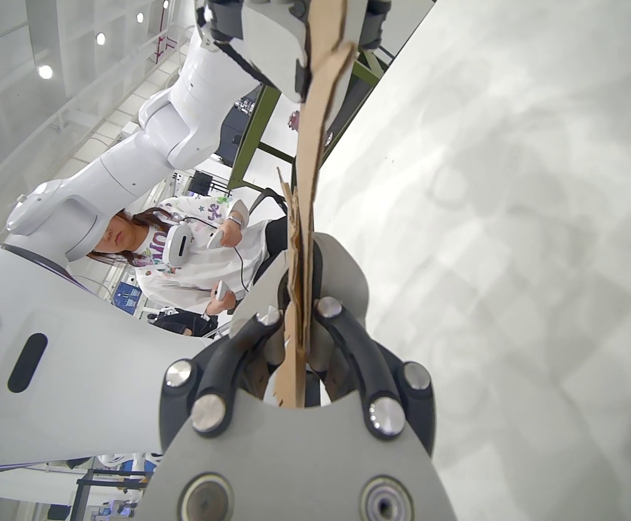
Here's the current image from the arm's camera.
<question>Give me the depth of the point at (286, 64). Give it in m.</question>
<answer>0.076 m.</answer>
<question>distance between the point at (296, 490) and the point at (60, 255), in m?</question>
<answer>0.543 m.</answer>
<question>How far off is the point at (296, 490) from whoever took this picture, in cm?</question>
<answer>4.7 cm.</answer>
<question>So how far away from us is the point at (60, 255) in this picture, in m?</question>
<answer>0.371 m.</answer>
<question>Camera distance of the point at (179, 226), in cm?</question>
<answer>82.8 cm.</answer>
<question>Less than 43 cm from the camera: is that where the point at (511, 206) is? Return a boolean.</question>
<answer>True</answer>
